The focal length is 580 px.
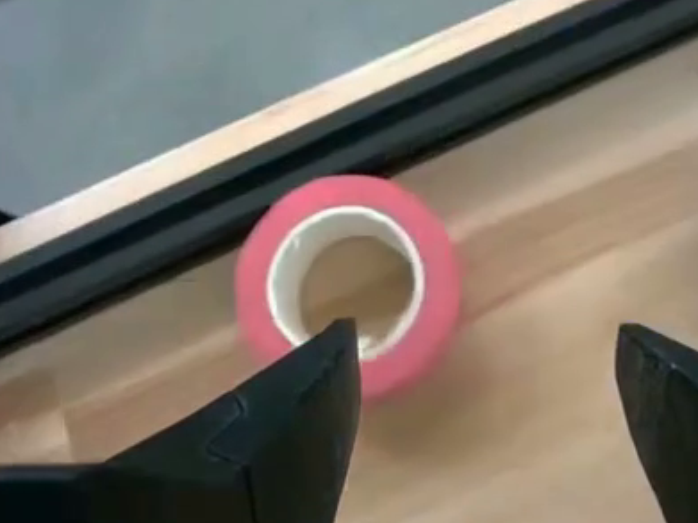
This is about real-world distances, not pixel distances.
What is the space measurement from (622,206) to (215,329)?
0.151 metres

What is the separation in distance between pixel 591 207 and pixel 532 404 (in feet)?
0.235

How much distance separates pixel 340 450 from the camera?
0.307 feet

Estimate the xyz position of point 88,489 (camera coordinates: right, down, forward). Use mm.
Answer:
(-16, 15, 40)

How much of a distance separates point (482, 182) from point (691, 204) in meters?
0.074

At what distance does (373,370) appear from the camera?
173 millimetres

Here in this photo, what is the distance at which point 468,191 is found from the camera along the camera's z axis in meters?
0.205

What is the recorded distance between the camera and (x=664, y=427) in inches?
3.22

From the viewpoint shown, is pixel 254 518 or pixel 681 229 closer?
pixel 254 518

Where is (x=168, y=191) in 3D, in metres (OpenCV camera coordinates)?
(-0.061, -0.024, 0.212)

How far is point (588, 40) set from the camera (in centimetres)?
20.8

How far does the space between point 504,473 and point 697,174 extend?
0.406 ft

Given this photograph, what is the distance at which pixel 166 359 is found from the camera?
0.716 ft

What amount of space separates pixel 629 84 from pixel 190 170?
166mm

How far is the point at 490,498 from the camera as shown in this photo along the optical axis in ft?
0.563

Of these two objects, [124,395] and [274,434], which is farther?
[124,395]

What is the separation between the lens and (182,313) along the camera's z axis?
0.221 metres

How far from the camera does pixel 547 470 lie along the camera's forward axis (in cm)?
17.1

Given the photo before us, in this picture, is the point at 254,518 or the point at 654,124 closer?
the point at 254,518

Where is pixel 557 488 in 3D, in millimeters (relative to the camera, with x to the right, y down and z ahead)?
(63, 69, 168)

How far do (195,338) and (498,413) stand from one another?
0.110m
